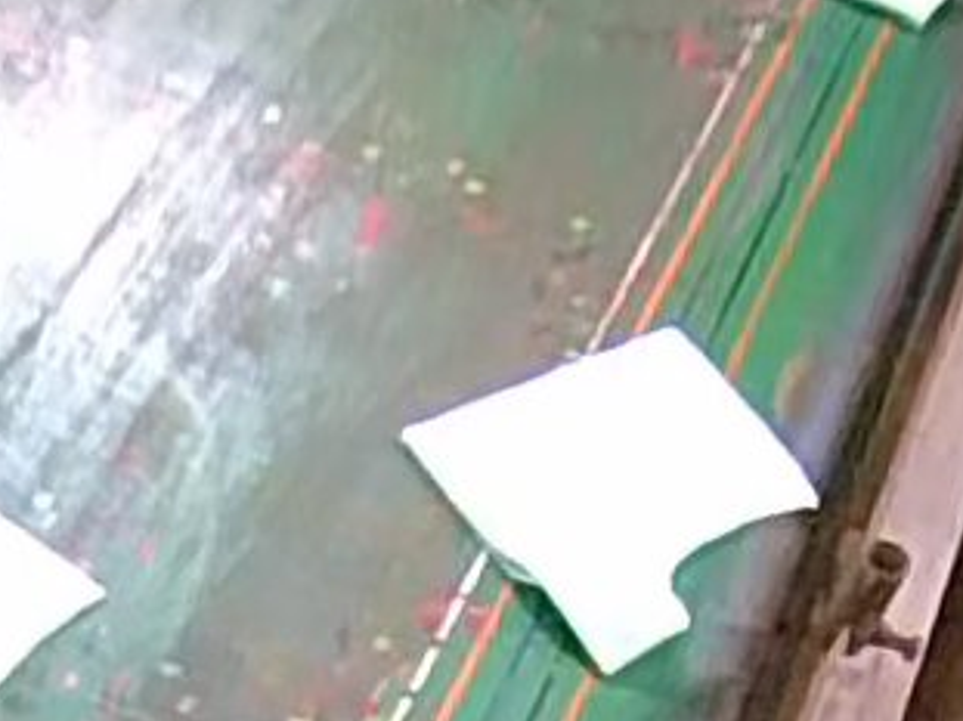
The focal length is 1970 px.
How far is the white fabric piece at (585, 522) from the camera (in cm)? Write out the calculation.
Endpoints: (486, 394), (684, 632)
True span ≈ 13.7 cm
Span in the image = sqrt((684 - 486)^2 + (632 - 394)^2) = 310 px
Distance = focal length * true span / span in the image = 1970 * 13.7 / 310 = 87.1 cm
